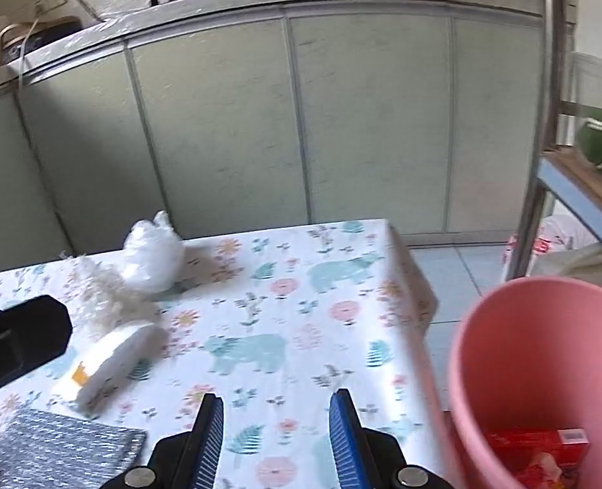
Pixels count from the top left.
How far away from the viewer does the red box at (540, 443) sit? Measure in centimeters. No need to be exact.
approx. 30 cm
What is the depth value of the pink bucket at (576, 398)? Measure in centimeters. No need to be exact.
approx. 32 cm
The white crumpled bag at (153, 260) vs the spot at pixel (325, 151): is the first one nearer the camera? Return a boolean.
true
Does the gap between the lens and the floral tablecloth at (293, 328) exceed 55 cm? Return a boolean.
false
